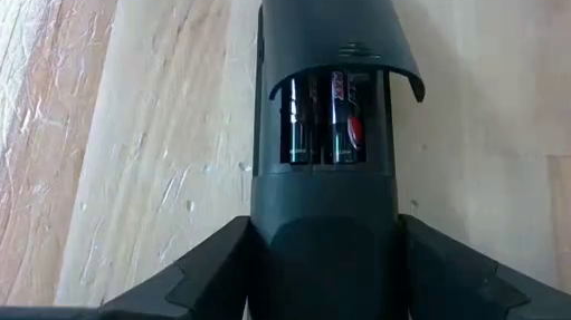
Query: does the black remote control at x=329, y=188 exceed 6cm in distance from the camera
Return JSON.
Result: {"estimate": true}
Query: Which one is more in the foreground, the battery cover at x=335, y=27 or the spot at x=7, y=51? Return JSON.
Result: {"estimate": "battery cover at x=335, y=27"}
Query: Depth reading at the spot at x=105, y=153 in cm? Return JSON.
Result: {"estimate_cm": 12.4}
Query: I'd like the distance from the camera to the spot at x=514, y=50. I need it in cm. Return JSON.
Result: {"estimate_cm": 13.0}
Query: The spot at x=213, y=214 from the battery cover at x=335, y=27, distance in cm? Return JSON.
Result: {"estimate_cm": 6.7}
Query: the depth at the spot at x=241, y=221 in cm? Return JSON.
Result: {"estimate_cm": 9.9}
